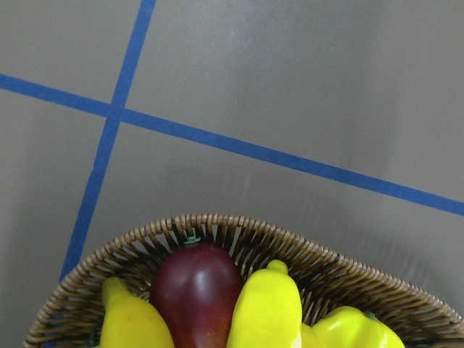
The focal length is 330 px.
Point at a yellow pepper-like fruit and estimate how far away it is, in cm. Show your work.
Position in the image: (266, 317)
Endpoints: (235, 303), (300, 303)
Apparent size = 300 - 235 = 65 px
Real size ≈ 3.2 cm
Distance = focal length × real size / apparent size = 330 × 3.2 / 65 = 16.2 cm
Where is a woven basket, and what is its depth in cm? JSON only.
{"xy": [330, 279], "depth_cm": 22.2}
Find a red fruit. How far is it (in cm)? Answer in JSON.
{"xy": [197, 286], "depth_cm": 18.8}
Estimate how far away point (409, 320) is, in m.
0.23
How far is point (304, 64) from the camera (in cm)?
25.2
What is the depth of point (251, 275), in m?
0.18
